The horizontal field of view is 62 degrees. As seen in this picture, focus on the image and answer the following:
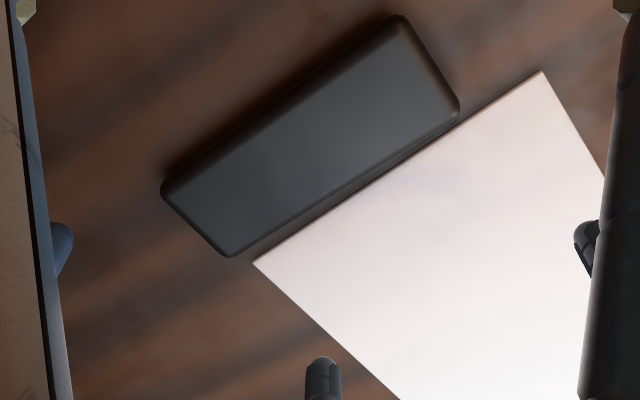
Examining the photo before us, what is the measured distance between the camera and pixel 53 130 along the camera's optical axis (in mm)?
233

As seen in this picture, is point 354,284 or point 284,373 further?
point 284,373

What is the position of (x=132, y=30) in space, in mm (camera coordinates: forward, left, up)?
(210, 74, 67)

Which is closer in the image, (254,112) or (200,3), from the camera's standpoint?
(200,3)

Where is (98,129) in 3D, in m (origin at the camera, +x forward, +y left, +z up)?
(0.232, 0.097, 0.031)

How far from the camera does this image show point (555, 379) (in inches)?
12.32

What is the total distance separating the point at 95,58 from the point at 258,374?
19.7cm

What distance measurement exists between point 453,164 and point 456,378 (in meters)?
0.143

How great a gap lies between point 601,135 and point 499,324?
0.114 m

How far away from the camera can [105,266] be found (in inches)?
10.72

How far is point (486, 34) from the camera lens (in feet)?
0.692

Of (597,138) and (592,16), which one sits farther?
(597,138)

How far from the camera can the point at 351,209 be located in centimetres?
25.1

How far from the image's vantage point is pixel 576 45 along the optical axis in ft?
0.700

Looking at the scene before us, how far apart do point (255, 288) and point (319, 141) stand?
0.326 feet

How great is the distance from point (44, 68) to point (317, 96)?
4.47 inches

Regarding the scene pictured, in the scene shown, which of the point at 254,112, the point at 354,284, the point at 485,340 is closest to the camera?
the point at 254,112

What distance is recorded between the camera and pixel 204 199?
234mm

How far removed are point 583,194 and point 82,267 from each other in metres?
0.249

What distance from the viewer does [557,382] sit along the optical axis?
31.4 centimetres

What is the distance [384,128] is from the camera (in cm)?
21.6

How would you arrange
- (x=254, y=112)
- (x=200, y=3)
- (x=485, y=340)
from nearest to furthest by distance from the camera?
1. (x=200, y=3)
2. (x=254, y=112)
3. (x=485, y=340)

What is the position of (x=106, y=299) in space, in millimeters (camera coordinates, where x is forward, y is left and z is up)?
(284, 114, -53)
